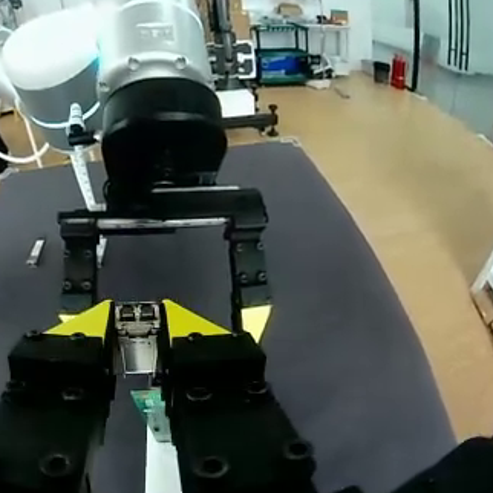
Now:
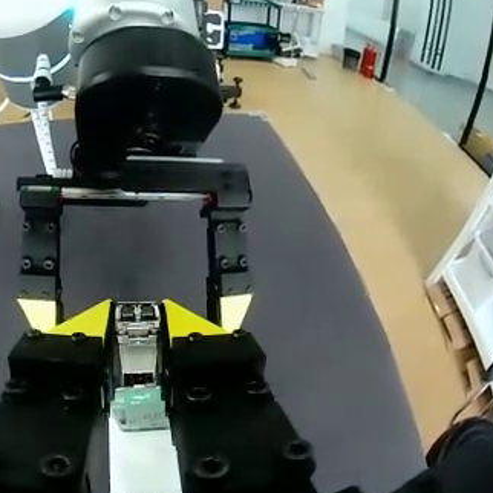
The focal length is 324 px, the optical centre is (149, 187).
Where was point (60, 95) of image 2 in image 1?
[92, 140]
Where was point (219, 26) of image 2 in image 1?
[250, 55]
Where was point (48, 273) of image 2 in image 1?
[86, 292]
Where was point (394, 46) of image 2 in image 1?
[421, 53]
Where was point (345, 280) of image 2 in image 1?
[376, 292]
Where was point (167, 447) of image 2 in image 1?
hidden
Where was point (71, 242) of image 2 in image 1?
[112, 268]
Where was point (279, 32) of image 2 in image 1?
[309, 55]
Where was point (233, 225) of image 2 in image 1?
[251, 244]
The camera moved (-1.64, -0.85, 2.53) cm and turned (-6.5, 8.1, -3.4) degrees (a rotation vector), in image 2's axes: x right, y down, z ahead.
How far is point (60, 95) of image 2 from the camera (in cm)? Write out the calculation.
Match in image 1: (92, 140)
Lens distortion: too large to triangulate
Depth by eye: about 20.1 cm
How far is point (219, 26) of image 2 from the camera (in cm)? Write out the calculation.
Match in image 1: (250, 55)
Lens distortion: too large to triangulate
Depth by eye: about 278.8 cm
